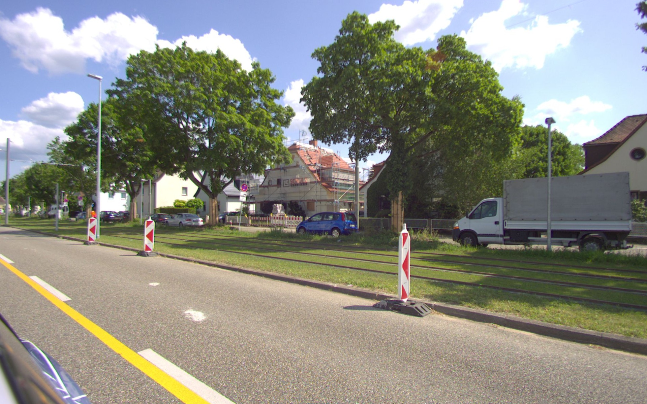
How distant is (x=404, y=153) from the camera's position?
16663mm

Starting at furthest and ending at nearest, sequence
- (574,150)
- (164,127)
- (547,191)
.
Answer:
(574,150), (164,127), (547,191)

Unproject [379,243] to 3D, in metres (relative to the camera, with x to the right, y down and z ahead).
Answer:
(2.73, 1.84, 14.91)

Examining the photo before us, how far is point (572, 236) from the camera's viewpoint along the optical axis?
39.8 feet

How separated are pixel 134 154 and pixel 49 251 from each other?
2727 centimetres

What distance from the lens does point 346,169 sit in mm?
40892

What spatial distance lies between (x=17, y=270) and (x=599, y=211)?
56.6 ft

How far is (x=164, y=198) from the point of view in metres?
61.4

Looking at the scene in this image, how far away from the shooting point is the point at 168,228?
93.3 feet

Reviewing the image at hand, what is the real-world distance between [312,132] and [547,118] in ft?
35.4

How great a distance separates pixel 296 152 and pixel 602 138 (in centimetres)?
2810

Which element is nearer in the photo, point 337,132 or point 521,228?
point 521,228

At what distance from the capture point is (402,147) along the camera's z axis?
1631 centimetres

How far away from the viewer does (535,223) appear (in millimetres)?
12521

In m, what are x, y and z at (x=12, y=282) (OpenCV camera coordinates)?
(-6.16, 1.60, 6.77)

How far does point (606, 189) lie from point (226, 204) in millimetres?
45146

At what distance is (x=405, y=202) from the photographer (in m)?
16.4

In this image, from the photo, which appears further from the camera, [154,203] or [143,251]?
[154,203]

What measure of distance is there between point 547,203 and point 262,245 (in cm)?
1167

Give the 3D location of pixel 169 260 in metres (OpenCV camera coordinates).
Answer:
(-4.62, 1.80, 10.42)

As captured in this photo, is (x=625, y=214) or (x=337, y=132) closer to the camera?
(x=625, y=214)

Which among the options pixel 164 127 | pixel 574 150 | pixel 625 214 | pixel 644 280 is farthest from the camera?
pixel 574 150

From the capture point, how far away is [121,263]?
970 cm
